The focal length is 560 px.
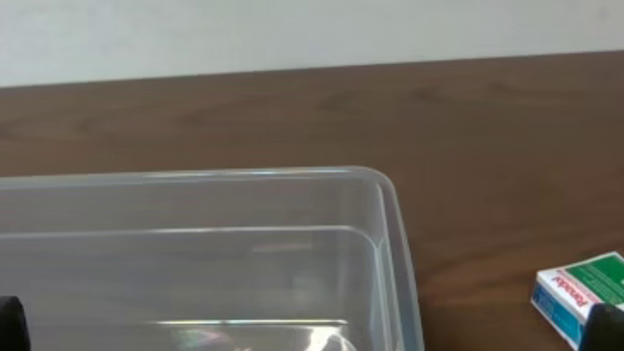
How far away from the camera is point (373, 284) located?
0.291m

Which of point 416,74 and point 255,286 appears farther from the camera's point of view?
point 416,74

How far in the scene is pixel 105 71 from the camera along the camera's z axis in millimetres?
592

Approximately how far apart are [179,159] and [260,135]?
7.4cm

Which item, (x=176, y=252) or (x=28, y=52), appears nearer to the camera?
(x=176, y=252)

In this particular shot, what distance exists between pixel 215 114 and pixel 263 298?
9.93 inches

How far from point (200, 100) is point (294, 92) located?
9.6 centimetres

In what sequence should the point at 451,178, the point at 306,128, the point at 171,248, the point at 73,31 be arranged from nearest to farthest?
1. the point at 171,248
2. the point at 451,178
3. the point at 306,128
4. the point at 73,31

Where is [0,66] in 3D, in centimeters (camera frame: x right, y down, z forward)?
(-33.8, -11.9, 59.1)

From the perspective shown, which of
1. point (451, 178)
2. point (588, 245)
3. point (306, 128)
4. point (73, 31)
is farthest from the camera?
point (73, 31)

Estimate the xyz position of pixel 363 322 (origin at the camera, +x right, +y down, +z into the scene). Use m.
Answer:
(0.028, 0.080, 0.312)

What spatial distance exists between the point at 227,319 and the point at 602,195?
270 mm

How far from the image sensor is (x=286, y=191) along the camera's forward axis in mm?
291

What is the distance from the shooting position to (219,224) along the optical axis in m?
0.306

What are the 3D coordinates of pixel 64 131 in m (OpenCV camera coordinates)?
(-0.240, -0.043, 0.532)

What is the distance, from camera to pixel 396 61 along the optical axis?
582 mm

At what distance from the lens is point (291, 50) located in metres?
0.575

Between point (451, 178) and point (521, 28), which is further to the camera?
point (521, 28)

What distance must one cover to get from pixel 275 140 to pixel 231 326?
7.93 inches

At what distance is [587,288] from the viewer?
303 millimetres

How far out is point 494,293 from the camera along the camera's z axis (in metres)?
0.332

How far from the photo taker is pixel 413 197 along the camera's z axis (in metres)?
0.410

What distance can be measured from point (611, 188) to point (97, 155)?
1.357 ft
